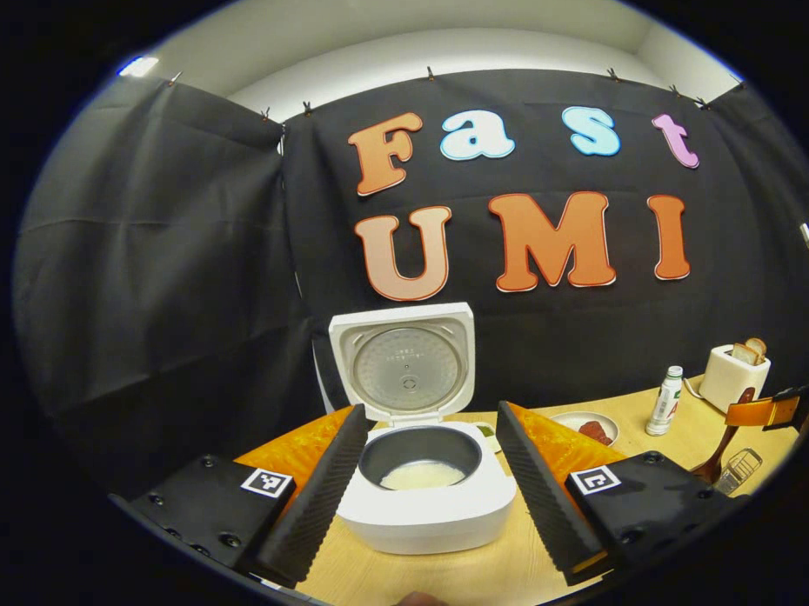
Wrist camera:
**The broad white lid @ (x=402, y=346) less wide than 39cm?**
Yes.

